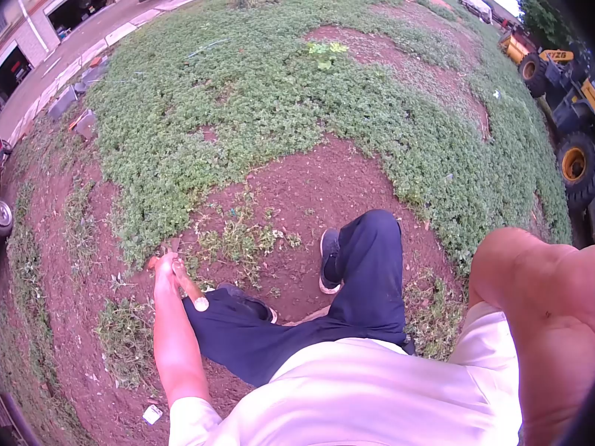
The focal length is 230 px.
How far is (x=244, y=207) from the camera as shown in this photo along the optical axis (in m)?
1.020

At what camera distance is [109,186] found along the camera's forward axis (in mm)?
1080

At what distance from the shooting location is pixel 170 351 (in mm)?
319

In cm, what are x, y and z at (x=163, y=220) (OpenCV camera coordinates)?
(-61.8, -0.9, 92.4)

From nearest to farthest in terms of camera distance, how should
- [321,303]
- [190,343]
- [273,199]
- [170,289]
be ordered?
[190,343], [170,289], [321,303], [273,199]

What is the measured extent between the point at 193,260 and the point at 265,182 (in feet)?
1.640

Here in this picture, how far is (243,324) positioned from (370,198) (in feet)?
2.820

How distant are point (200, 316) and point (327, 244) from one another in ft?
2.016

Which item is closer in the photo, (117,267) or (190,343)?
(190,343)

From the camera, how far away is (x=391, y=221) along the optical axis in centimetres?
51.3

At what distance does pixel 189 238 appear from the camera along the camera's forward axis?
982mm

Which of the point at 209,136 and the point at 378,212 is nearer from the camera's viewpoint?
the point at 378,212

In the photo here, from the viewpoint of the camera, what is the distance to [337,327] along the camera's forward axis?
526 mm

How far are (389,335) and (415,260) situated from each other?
64.8 centimetres

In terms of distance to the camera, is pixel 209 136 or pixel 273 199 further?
pixel 209 136

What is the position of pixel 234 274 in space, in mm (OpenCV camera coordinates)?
(-259, 217, 907)

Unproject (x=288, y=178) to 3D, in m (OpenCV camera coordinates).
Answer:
(-0.044, -0.213, 1.087)

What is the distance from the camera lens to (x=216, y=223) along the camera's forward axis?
3.283 ft

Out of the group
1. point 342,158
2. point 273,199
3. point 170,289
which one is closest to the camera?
point 170,289

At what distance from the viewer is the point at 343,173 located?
44.21 inches

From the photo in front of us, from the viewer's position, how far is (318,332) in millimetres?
519

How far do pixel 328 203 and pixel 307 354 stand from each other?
29.75 inches

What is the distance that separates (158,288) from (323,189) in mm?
843
